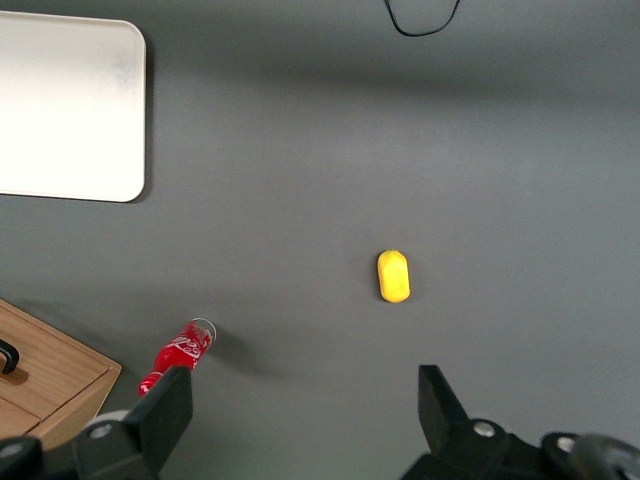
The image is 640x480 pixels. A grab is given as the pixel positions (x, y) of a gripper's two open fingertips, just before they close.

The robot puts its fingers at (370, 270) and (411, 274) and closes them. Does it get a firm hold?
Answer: Yes

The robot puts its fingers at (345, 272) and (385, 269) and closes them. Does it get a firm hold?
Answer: No

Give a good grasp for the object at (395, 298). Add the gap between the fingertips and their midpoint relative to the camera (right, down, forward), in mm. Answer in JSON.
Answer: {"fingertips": [[371, 276], [410, 272]], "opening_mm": 62, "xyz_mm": [104, 54, 606]}

